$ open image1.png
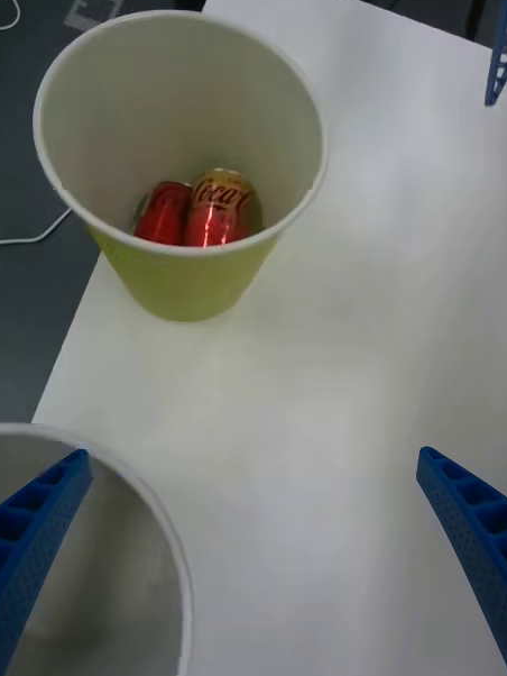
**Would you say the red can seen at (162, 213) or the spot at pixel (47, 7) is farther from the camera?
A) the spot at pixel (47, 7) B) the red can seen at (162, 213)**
A)

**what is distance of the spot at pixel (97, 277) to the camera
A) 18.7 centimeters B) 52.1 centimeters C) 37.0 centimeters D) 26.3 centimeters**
B)

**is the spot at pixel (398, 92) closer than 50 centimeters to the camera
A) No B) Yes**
A)

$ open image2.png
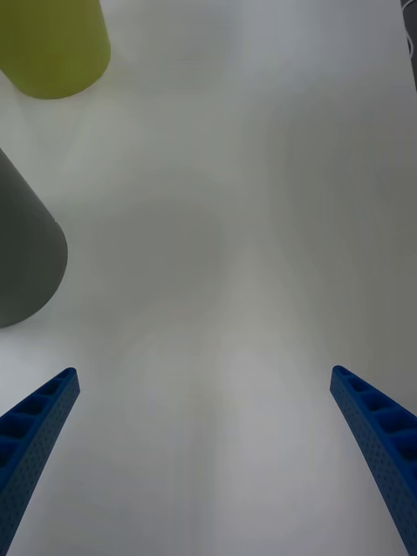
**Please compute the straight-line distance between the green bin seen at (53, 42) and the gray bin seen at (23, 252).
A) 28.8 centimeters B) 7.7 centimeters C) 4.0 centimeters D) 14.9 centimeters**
A)

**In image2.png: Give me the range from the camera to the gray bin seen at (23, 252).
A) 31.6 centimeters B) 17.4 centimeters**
A)

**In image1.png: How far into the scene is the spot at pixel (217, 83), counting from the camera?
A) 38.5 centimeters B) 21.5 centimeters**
A)

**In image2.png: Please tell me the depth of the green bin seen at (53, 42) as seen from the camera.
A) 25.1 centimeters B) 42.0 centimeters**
B)

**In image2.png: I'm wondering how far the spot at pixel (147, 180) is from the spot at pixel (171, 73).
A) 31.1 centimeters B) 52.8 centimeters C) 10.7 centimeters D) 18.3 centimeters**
D)

